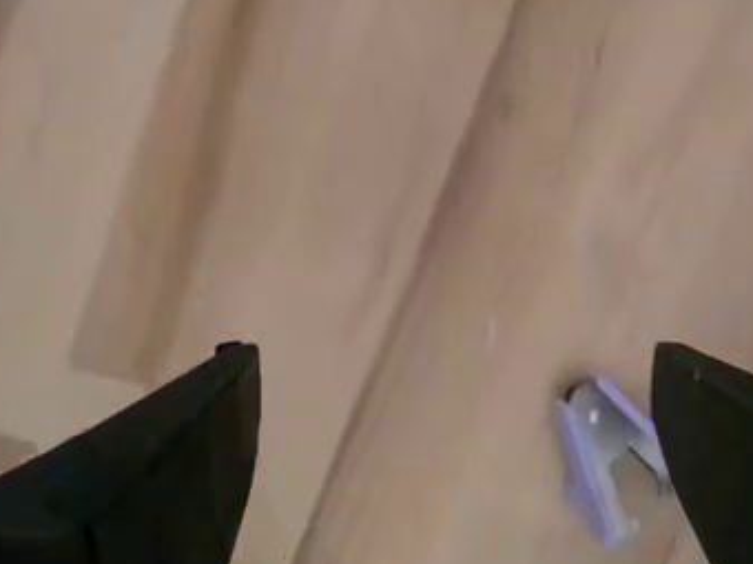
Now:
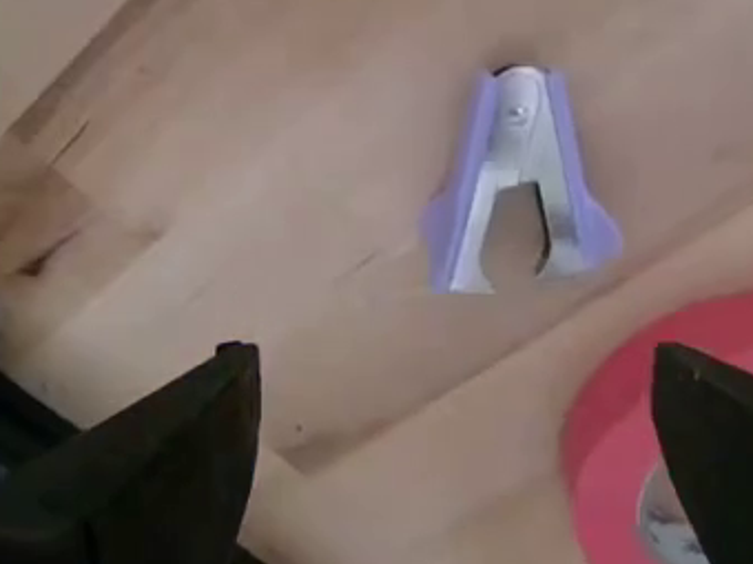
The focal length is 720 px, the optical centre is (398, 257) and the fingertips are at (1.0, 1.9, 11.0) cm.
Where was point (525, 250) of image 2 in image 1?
[645, 488]
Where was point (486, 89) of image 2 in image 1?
[567, 411]
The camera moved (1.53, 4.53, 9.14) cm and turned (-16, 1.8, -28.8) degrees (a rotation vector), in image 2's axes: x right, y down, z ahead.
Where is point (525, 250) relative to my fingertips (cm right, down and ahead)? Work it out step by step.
In image 1: (645, 488)
Lens distortion: small
Corrected for the turn = (645, 488) rotated by (16, -1.8, 28.8) degrees = (522, 363)
Shift in y = 363 − 250 = 113 px
Pixels from centre = 363 − 257 = 106 px
Depth = (focal length × move down − pixels from centre × move ahead) ÷ shift = (720 × 4.53 − 106 × 9.14) ÷ 113 = (3261.6 − 968.84) ÷ 113 = 2292.76 ÷ 113 = 20.3 cm
Right of the camera = (x − centre x) × depth ÷ focal length = (525 − 398) × 20.3 ÷ 720 = 3.6 cm
Down from the camera = (y − centre y) × depth ÷ focal length = (250 − 257) × 20.3 ÷ 720 = -0.2 cm
From the fingertips = (right, down, depth) − fingertips = (3.6, -0.2, 20.3) − (1.0, 1.9, 11.0) = (2.6, -2.1, 9.3) cm
Is that point where the fingertips would close? no
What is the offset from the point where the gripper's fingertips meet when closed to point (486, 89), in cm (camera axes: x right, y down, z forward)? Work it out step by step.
In image 1: (567, 411)
Lens distortion: small
Corrected for the turn = (567, 411) rotated by (16, -1.8, 28.8) degrees = (496, 270)
Shift in y = 270 − 89 = 181 px
Pixels from centre = 270 − 257 = 13 px
Depth = (focal length × move down − pixels from centre × move ahead) ÷ shift = (720 × 4.53 − 13 × 9.14) ÷ 181 = (3261.6 − 118.82) ÷ 181 = 3142.78 ÷ 181 = 17.4 cm
Right of the camera = (x − centre x) × depth ÷ focal length = (486 − 398) × 17.4 ÷ 720 = 2.1 cm
Down from the camera = (y − centre y) × depth ÷ focal length = (89 − 257) × 17.4 ÷ 720 = -4.1 cm
From the fingertips = (right, down, depth) − fingertips = (2.1, -4.1, 17.4) − (1.0, 1.9, 11.0) = (1.1, -6.0, 6.4) cm
Is that point where the fingertips would close? no
